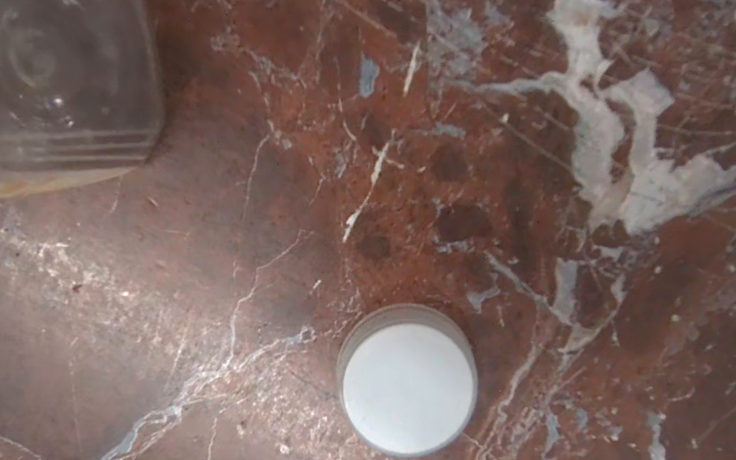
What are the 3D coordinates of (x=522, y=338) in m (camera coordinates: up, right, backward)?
(-0.030, 0.045, -0.160)

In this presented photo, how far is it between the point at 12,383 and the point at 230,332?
2.81 inches

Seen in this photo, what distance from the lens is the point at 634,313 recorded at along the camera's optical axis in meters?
0.159

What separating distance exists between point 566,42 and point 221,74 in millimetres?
89

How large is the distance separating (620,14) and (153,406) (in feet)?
0.541

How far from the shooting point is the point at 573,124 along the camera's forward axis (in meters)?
0.152

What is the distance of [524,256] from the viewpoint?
15.7 centimetres

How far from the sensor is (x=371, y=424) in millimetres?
151

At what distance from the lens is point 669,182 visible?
0.154 m

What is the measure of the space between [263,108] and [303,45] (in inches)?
0.72

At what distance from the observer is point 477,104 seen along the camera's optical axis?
0.152 metres

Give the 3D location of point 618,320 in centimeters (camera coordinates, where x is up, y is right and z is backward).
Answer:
(-2.5, 7.2, -15.9)

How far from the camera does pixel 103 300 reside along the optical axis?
6.24 inches

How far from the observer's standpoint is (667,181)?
0.505 ft

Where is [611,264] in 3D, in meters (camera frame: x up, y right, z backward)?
(-0.010, 0.068, -0.157)

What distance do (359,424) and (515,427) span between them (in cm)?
4.9

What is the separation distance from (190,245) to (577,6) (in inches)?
4.63

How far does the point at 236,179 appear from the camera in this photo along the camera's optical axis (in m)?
0.154
